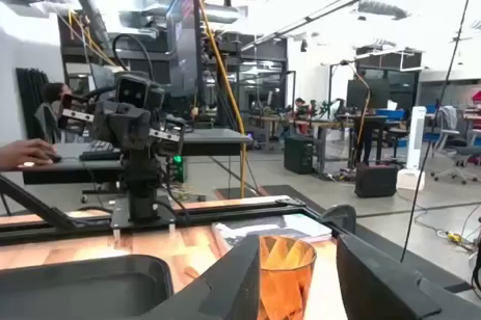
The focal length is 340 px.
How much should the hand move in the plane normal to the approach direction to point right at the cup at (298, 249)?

right by 0.7 in, then down by 5.8 in

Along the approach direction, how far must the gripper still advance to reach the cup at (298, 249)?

9.6 in

